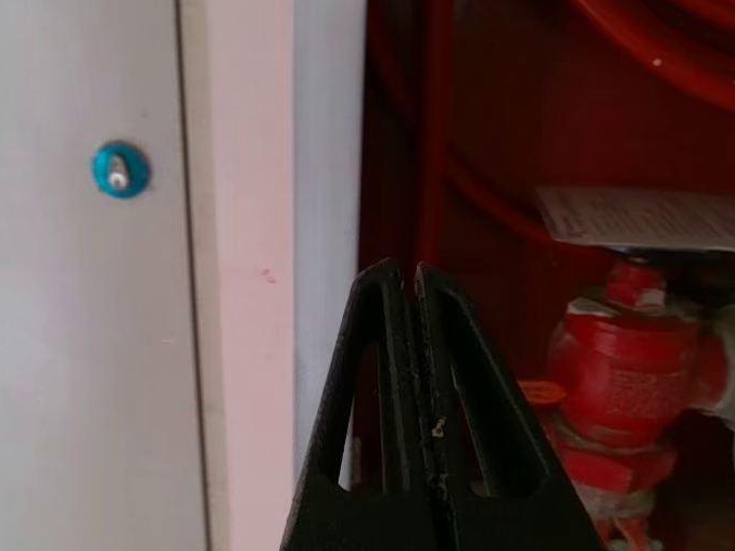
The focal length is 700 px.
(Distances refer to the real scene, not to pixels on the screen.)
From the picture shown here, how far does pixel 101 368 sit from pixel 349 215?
1.334 feet

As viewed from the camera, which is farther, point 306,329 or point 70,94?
point 70,94

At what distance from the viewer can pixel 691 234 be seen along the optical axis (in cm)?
45.1

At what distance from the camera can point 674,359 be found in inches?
19.73

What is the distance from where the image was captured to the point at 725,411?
0.532 metres

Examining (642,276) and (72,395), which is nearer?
(642,276)

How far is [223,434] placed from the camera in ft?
2.387

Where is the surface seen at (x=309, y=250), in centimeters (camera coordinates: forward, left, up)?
(41.9, 3.4, 1.5)

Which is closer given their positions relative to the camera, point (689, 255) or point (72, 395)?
point (689, 255)

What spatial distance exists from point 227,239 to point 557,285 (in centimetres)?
28.8

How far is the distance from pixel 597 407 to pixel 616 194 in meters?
0.160

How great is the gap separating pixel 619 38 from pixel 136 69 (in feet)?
1.254

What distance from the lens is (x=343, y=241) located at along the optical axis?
0.417m

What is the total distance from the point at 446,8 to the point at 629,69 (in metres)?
0.172

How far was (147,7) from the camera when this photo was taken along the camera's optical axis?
22.97 inches

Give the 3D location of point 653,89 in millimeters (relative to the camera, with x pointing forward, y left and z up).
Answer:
(555, -219, 142)

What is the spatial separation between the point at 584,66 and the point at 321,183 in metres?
0.262

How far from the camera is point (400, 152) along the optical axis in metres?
0.544

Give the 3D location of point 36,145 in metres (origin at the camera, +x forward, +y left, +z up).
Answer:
(0.625, 0.293, 0.115)

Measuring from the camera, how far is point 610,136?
22.29 inches

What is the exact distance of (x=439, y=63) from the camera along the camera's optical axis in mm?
475
